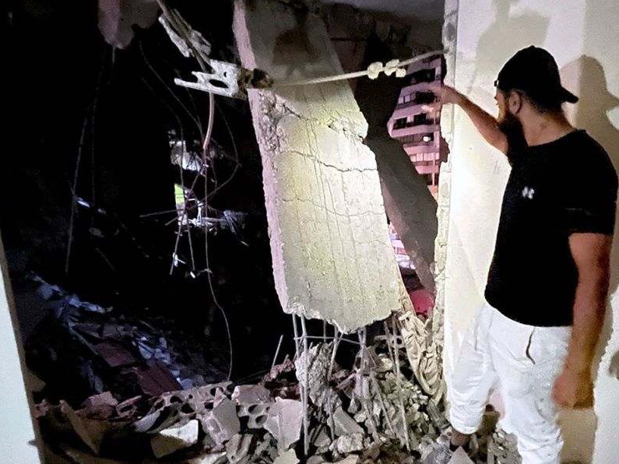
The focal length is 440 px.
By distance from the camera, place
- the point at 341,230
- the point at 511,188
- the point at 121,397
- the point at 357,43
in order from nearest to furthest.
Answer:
the point at 511,188
the point at 341,230
the point at 357,43
the point at 121,397

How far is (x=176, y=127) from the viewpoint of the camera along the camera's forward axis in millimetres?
3962

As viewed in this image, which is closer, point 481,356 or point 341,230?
point 481,356

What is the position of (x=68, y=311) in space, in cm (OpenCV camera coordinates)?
(-214, 73, 430)

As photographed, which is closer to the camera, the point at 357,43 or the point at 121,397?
the point at 357,43

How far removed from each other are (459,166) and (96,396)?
8.00ft

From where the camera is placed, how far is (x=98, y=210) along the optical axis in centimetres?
412

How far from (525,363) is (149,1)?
6.32 ft

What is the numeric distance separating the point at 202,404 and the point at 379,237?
117 centimetres

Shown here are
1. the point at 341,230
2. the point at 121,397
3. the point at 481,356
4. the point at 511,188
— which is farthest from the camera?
the point at 121,397

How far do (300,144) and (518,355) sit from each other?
113 cm

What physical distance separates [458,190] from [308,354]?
1.03 metres

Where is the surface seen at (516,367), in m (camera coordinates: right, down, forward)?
(0.64, 0.42, 1.26)

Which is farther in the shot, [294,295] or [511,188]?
[294,295]

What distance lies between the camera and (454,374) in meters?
1.60

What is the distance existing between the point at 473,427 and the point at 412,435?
419 millimetres

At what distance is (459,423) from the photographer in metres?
1.66

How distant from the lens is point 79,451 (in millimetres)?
1739

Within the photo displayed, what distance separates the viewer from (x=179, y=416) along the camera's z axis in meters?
2.10

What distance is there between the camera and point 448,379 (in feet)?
6.65

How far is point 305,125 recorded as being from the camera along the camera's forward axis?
1.83 metres

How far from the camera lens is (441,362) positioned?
6.91ft

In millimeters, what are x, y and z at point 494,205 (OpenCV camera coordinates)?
(732, -105, 1662)
